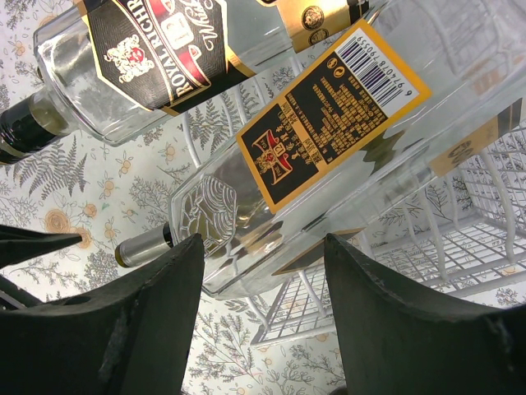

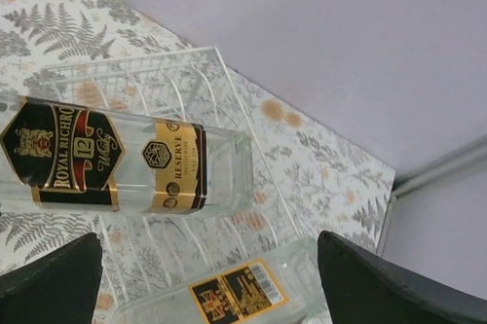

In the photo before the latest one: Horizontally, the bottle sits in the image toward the left.
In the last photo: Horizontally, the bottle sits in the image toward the left.
